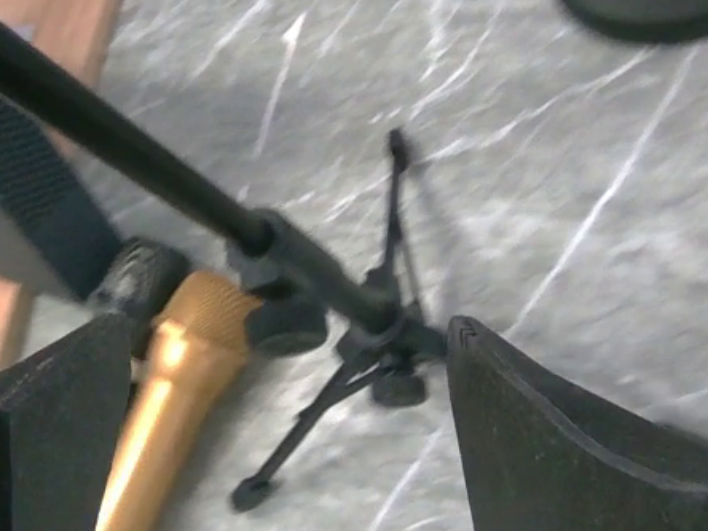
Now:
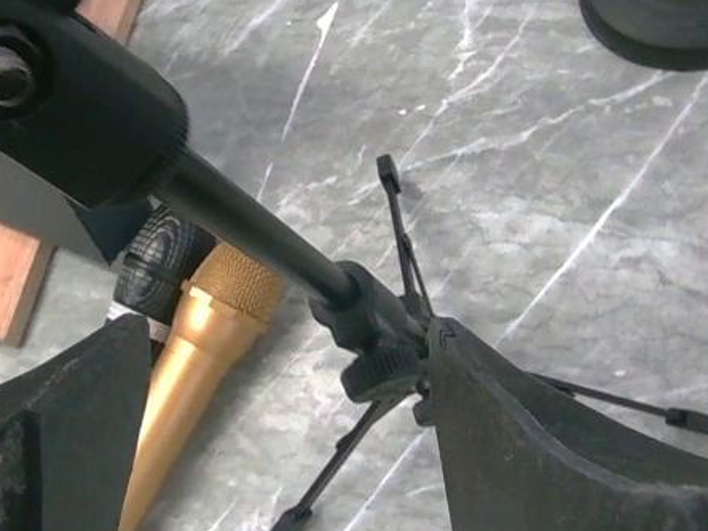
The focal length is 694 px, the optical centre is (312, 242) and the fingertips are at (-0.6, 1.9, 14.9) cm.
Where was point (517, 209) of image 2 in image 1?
[502, 210]
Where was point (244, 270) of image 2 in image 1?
[216, 299]
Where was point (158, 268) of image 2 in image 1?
[131, 304]
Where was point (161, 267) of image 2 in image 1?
[134, 302]
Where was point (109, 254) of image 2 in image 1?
[82, 293]
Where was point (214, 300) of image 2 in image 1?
[187, 333]
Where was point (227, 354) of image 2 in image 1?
[207, 390]
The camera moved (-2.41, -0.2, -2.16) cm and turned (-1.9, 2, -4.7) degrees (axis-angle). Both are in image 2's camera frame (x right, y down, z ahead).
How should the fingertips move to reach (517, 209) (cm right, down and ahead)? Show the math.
In image 1: (502, 210)
Lens distortion: small
Without the rotation = (502, 210) rotated by (1.9, -2, 4.7) degrees = (479, 202)
Parallax in x = 479 - 517 = -38 px
Pixels from centre = 479 - 312 = 167 px
Depth = (focal length * move right - pixels from centre * move ahead) / parallax = (694 * (-2.41) - 167 * (-2.16)) / (-38) = (-1672.54 - (-360.72)) / (-38) = -1311.82 / (-38) = 34.5 cm
Right of the camera = (x - centre x) * depth / focal length = (517 - 312) * 34.5 / 694 = 10.2 cm
Down from the camera = (y - centre y) * depth / focal length = (209 - 242) * 34.5 / 694 = -1.6 cm
From the fingertips = (right, down, depth) - fingertips = (10.2, -1.6, 34.5) - (-0.6, 1.9, 14.9) = (10.8, -3.5, 19.6) cm
Between the fingers? no
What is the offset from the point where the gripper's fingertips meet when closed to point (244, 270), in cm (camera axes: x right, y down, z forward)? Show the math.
In image 1: (216, 299)
Lens distortion: small
Without the rotation = (216, 299) rotated by (1.9, -2, 4.7) degrees = (188, 267)
Parallax in x = 188 - 244 = -56 px
Pixels from centre = 188 - 312 = -124 px
Depth = (focal length * move right - pixels from centre * move ahead) / parallax = (694 * (-2.41) - (-124) * (-2.16)) / (-56) = (-1672.54 - 267.84) / (-56) = -1940.38 / (-56) = 34.6 cm
Right of the camera = (x - centre x) * depth / focal length = (244 - 312) * 34.6 / 694 = -3.4 cm
Down from the camera = (y - centre y) * depth / focal length = (270 - 242) * 34.6 / 694 = 1.4 cm
From the fingertips = (right, down, depth) - fingertips = (-3.4, 1.4, 34.6) - (-0.6, 1.9, 14.9) = (-2.8, -0.5, 19.7) cm
Between the fingers? no
